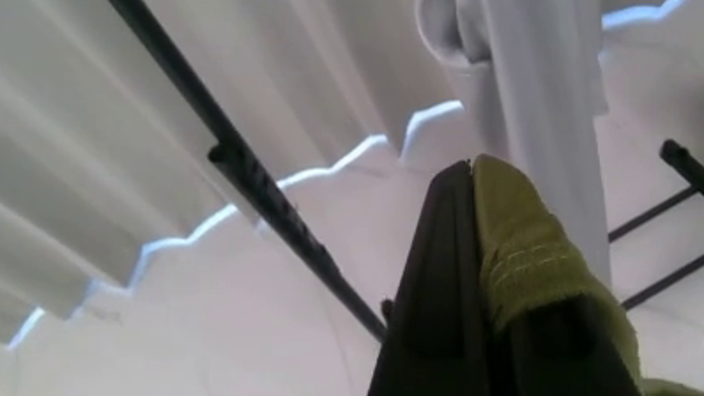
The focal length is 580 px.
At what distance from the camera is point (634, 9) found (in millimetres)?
1482

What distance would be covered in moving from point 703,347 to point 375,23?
0.96 meters

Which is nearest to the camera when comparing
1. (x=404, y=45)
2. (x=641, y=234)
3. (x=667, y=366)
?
(x=667, y=366)

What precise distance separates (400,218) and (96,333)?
2.713 ft

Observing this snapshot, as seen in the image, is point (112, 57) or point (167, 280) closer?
point (112, 57)

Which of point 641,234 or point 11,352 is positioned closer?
point 641,234

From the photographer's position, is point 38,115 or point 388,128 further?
point 388,128

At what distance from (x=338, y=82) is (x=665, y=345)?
0.93 m

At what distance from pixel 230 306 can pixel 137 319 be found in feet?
0.87

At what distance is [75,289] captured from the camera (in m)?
1.57

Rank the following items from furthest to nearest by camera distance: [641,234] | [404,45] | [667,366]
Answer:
[404,45], [641,234], [667,366]

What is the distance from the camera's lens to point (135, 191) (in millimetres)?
1456

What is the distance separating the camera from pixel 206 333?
4.637 feet

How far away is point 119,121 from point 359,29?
0.56 m

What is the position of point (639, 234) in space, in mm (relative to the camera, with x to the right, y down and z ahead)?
(606, 76, 1140)

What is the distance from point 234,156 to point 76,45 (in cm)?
75.1

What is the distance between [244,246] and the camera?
153.7 centimetres

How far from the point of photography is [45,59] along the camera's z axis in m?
1.17

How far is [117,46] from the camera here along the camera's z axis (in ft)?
3.89

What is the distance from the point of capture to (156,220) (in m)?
1.55

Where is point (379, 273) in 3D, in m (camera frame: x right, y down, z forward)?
(0.068, 0.174, 1.333)

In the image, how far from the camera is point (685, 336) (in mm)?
994

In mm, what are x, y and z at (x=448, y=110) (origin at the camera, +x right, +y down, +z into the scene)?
(269, -241, 1559)
